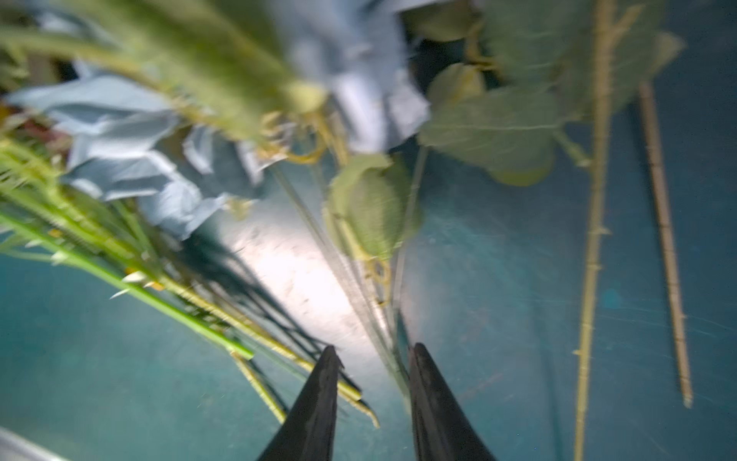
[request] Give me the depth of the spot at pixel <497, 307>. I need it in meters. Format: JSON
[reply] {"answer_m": 0.172}
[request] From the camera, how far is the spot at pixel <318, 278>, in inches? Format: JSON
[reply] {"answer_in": 7.1}
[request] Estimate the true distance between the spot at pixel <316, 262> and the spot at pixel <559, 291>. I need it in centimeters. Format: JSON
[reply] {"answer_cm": 16.1}
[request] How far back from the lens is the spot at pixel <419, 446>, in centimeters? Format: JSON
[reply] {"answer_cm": 8.0}
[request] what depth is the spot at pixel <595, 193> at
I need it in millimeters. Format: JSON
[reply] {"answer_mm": 154}
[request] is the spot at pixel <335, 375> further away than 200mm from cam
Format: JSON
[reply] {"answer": false}
